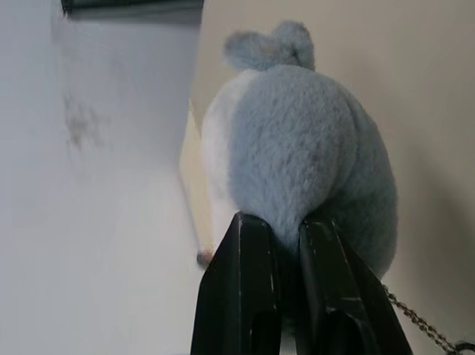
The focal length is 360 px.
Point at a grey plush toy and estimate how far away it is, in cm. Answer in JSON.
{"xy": [294, 147], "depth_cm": 8.1}
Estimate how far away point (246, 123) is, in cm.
8.6
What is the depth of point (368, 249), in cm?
9.6
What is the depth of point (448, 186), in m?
0.177
